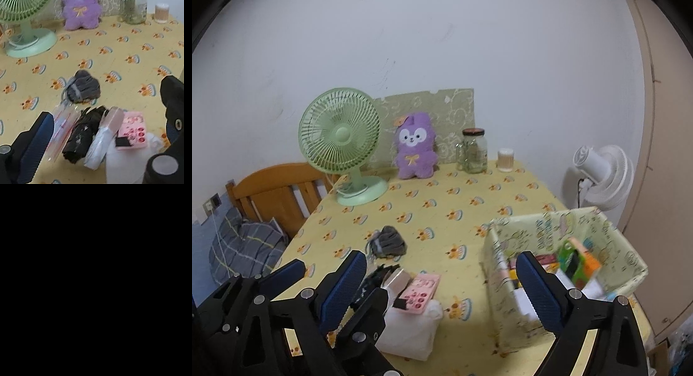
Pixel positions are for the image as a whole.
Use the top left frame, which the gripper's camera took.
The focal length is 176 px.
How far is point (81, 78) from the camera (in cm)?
31.0
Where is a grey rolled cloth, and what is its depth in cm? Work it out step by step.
Position in the image: (84, 87)
Edges: (66, 86), (99, 86)
Size in pixels = 99 − 66 = 33 px
Physical size ≈ 6.1 cm
Depth = focal length × physical size / size in pixels = 176 × 6.1 / 33 = 32.5 cm
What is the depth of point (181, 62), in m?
0.42
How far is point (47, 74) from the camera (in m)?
0.39
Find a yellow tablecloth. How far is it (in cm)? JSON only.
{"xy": [107, 51], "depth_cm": 47.0}
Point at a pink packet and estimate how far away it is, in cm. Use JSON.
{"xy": [132, 130], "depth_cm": 23.8}
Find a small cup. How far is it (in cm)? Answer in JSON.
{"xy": [161, 13], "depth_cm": 62.1}
